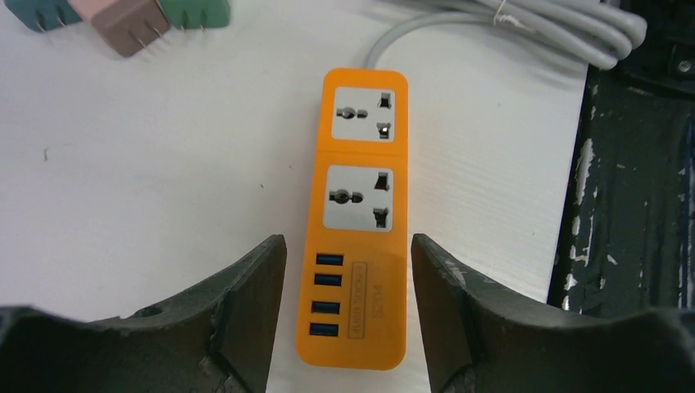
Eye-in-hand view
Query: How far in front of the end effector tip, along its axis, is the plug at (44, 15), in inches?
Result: Around 6.8 inches.
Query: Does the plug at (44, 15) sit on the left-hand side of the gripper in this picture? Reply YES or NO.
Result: YES.
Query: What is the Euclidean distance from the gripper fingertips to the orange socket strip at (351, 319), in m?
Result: Around 0.035 meters.
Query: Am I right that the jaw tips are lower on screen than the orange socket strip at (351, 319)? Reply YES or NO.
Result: NO.
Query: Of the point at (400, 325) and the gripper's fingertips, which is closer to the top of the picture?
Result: The gripper's fingertips.
